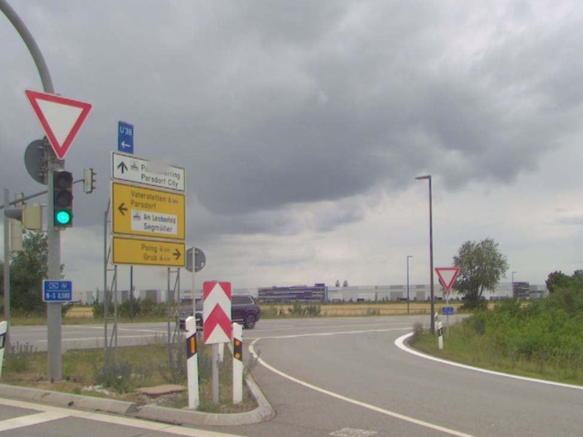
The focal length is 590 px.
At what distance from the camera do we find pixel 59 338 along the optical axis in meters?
20.5

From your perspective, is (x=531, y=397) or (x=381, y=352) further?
(x=381, y=352)

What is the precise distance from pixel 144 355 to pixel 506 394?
986cm

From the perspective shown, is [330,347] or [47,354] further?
[330,347]

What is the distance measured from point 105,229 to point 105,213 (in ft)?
1.04

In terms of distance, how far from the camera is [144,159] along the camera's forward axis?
13261 mm

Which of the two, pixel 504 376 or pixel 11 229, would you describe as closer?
pixel 504 376

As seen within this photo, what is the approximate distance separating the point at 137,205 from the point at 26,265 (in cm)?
3106

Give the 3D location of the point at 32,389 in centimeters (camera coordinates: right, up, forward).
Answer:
(-376, -239, 843)

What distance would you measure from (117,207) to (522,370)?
1031cm

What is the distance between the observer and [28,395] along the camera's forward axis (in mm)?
8351

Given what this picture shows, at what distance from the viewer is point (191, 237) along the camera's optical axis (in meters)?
13.8

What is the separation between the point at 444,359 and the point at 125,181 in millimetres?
10118

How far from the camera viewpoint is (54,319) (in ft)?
109

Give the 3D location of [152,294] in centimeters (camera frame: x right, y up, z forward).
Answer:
(-1097, -581, 4653)

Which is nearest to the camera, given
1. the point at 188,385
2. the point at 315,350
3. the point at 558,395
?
the point at 188,385

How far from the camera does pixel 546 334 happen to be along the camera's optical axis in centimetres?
1828

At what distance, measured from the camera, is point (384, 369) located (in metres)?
13.4

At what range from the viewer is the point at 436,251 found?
84.7 ft

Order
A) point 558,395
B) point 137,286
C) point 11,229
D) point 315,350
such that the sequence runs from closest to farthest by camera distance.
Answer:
point 558,395, point 11,229, point 315,350, point 137,286

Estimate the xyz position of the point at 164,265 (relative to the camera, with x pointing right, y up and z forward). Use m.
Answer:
(-2.88, -1.03, 13.40)

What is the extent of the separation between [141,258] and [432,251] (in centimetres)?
1656

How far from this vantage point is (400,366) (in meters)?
14.2
